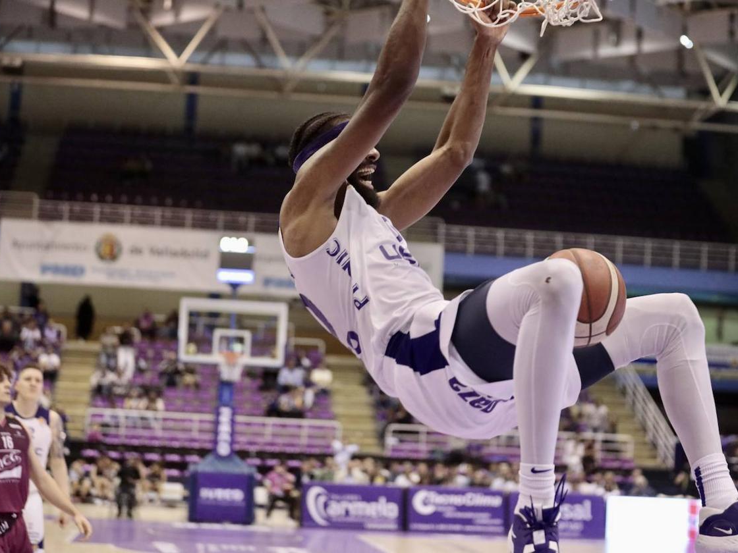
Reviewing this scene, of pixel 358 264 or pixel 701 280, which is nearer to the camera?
pixel 358 264

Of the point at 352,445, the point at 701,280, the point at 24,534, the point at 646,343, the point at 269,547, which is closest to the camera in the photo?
the point at 646,343

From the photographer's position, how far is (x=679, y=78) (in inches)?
981

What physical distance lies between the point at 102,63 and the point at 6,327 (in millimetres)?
5896

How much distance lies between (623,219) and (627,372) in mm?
4725

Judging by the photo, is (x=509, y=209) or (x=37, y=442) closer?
(x=37, y=442)

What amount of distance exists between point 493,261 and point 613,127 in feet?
28.8

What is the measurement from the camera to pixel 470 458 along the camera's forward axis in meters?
18.6

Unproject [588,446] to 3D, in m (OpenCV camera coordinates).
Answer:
(4.16, 3.23, 19.48)

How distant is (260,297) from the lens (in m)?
25.7

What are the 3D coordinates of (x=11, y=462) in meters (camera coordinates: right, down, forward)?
(-1.82, 0.95, 5.23)

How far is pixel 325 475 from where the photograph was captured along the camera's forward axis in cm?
1635

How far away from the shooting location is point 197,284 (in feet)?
66.7

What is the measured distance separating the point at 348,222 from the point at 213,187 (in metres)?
23.4

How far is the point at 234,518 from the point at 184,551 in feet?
13.7

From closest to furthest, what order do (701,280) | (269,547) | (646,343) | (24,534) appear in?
(646,343) → (24,534) → (269,547) → (701,280)

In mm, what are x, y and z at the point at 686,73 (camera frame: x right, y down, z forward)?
(7538, -4820, 24301)

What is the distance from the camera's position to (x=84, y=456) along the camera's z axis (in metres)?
18.1

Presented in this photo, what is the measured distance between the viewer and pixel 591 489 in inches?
669

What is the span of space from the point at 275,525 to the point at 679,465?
7361 mm

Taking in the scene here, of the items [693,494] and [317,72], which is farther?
[317,72]

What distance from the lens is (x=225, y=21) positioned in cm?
2153

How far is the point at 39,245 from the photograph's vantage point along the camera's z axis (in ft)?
67.1
